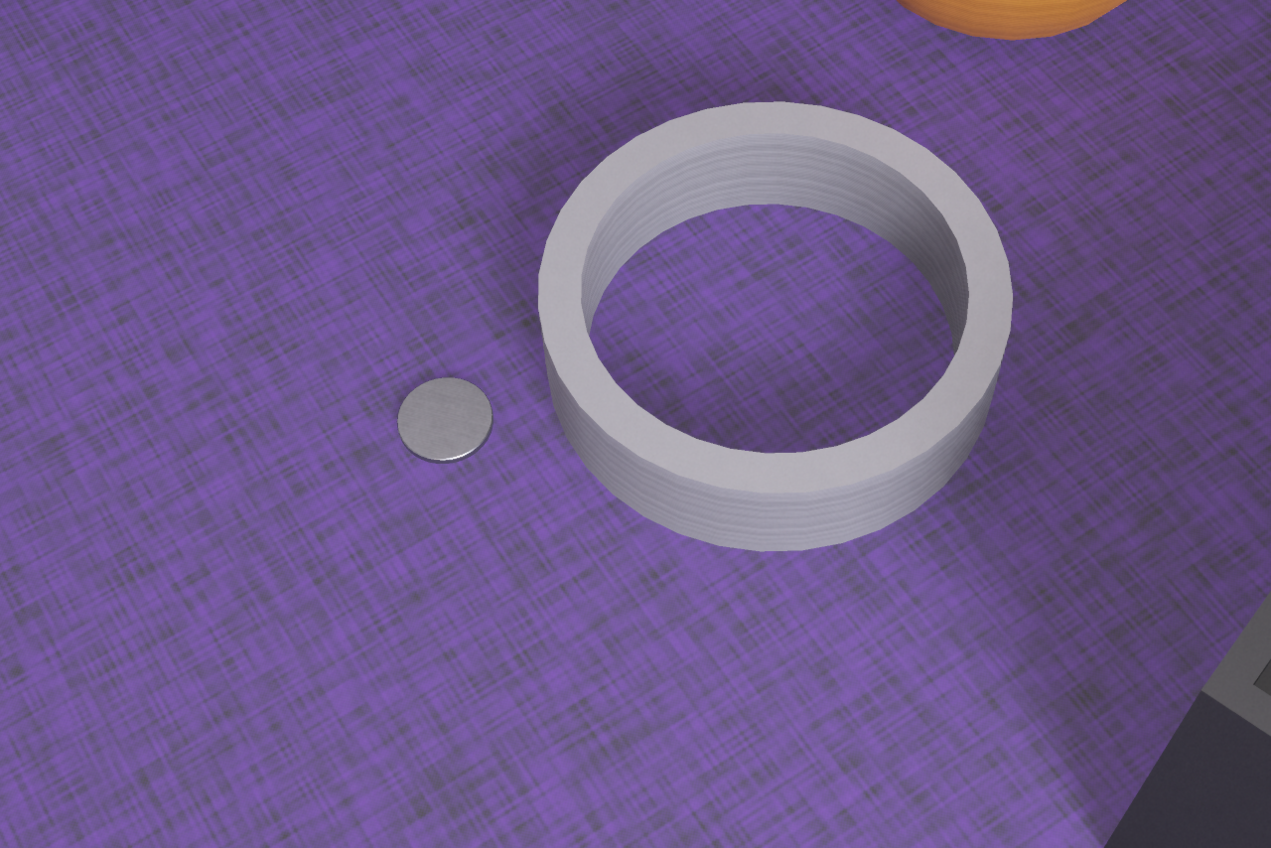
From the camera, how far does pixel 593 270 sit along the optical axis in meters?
0.376

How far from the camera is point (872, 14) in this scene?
0.427 meters

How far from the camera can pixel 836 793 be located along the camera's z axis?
332 mm

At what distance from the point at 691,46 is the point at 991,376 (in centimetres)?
12.2

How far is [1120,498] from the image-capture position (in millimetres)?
361

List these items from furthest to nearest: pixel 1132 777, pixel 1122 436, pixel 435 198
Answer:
pixel 435 198 > pixel 1122 436 > pixel 1132 777

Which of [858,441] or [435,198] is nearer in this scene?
[858,441]

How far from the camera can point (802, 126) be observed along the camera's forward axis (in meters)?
0.380

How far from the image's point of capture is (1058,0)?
383mm

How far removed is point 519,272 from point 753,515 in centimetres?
8.3

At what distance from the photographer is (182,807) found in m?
0.335

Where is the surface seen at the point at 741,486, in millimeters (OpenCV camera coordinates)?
(19, 11, 338)

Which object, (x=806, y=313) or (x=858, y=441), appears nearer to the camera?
(x=858, y=441)

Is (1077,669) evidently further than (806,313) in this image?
No

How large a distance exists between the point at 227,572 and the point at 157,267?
0.077m

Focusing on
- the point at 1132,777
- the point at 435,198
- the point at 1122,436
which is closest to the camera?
the point at 1132,777

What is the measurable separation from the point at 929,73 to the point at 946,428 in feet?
0.361

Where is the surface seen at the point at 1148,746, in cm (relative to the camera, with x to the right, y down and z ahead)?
(9.4, 5.9, 33.5)

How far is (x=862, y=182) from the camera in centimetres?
38.4

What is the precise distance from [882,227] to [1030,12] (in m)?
0.054

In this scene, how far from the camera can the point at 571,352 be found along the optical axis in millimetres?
354

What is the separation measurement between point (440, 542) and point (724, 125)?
10.4 cm

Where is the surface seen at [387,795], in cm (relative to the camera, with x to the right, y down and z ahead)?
(-4.5, 6.8, 33.5)
